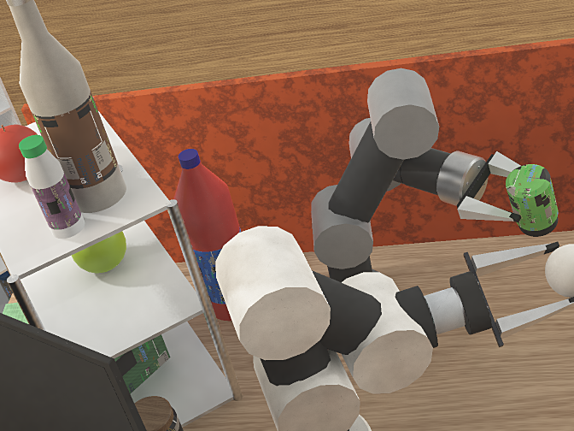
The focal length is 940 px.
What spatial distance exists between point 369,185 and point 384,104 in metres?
0.131

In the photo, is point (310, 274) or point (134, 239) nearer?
point (310, 274)

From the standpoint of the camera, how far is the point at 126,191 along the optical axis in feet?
4.066

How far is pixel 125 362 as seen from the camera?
1.443m

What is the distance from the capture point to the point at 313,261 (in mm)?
1642

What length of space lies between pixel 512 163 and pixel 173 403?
0.637 metres

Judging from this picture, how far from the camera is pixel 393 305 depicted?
3.953 ft

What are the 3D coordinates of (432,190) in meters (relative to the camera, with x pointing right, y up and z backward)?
(0.230, 0.040, -1.492)

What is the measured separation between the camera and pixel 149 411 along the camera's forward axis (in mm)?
1292

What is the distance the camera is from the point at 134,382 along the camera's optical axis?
4.830 ft

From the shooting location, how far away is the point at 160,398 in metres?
1.307

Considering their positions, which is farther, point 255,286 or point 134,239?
point 134,239

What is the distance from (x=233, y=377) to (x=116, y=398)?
19.57 inches

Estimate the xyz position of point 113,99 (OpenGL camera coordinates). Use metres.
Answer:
(-0.336, 0.223, -1.820)

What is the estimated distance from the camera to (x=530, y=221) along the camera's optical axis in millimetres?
1399

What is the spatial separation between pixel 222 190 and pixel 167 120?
1.466 feet

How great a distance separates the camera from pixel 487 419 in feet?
4.322

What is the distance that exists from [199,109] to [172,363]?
0.536m

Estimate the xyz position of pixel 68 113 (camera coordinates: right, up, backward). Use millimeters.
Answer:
(-261, 122, -1126)

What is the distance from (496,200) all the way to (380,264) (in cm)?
40.4
